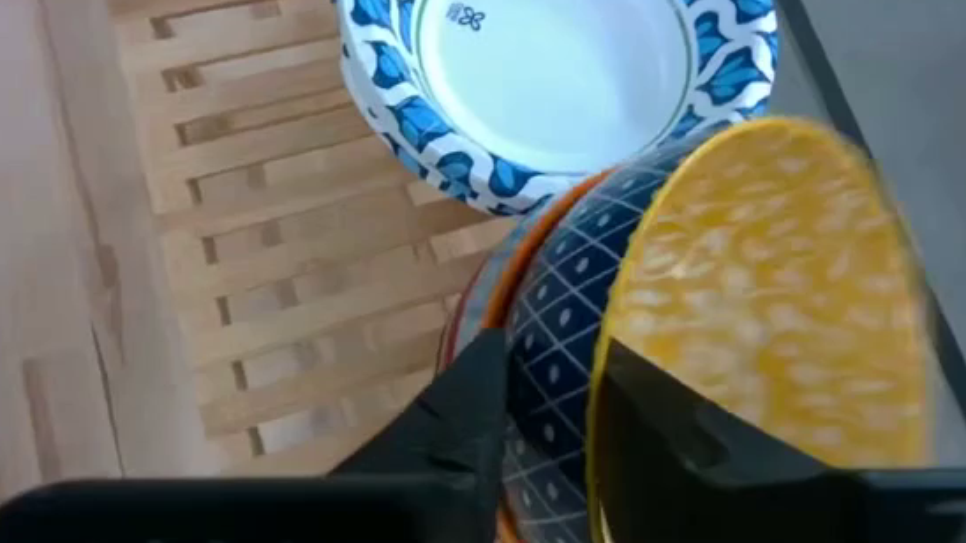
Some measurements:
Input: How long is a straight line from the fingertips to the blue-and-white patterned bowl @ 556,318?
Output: Around 1.6 cm, I'd say.
